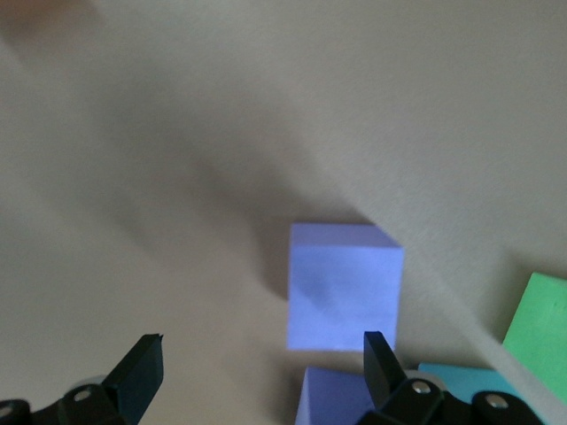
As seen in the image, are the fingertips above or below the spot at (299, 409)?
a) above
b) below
a) above
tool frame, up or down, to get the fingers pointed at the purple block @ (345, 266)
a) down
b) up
b) up
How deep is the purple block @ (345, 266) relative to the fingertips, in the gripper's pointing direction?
2.0 centimetres
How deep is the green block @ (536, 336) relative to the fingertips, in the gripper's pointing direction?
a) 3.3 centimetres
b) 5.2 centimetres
b) 5.2 centimetres
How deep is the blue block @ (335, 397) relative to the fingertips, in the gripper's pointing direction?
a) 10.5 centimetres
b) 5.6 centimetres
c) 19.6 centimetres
b) 5.6 centimetres
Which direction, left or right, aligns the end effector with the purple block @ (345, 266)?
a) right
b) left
a) right
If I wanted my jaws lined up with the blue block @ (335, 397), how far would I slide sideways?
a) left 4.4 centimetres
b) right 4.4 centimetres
b) right 4.4 centimetres
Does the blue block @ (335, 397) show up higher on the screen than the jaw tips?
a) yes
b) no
b) no
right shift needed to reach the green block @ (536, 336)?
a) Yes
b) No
a) Yes
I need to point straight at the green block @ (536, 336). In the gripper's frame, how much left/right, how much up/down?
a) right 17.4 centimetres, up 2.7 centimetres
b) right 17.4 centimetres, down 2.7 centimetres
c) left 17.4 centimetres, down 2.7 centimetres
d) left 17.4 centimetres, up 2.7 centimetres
b) right 17.4 centimetres, down 2.7 centimetres
